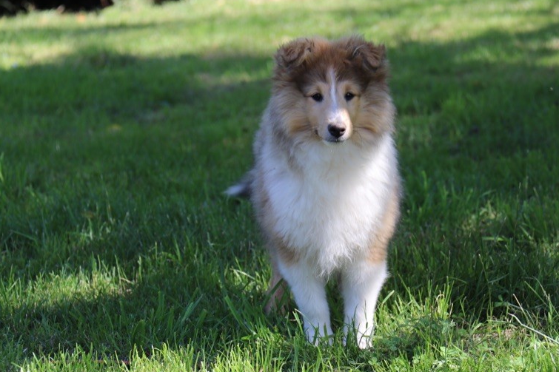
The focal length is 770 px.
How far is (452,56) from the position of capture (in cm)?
788

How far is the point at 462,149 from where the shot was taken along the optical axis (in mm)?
5506

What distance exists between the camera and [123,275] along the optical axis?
3947mm

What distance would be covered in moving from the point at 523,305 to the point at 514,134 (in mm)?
2330

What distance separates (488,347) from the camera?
3094mm

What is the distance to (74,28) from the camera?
11.0 metres

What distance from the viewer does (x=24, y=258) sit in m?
4.21

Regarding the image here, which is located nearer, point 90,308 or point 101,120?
point 90,308

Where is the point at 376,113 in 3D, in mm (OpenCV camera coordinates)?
(427, -319, 3359)

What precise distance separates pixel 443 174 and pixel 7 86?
14.8 feet

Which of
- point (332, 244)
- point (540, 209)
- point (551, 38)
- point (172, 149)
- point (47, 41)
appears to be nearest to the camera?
point (332, 244)

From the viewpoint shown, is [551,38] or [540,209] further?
[551,38]

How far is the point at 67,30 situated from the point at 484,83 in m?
6.28

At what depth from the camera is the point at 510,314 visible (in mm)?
3342

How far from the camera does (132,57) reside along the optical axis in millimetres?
8864

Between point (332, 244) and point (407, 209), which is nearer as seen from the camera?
point (332, 244)

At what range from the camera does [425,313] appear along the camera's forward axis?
3432 millimetres

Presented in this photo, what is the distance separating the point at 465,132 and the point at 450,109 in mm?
471

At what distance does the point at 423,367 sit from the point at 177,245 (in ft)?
5.21

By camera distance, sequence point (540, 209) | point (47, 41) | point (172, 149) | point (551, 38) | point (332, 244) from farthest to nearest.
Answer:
point (47, 41) → point (551, 38) → point (172, 149) → point (540, 209) → point (332, 244)

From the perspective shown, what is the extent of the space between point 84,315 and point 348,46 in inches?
68.3

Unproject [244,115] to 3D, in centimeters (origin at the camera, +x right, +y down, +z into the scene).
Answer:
(-30, -61, 662)

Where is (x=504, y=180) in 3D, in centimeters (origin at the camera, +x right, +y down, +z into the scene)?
(143, -4, 480)
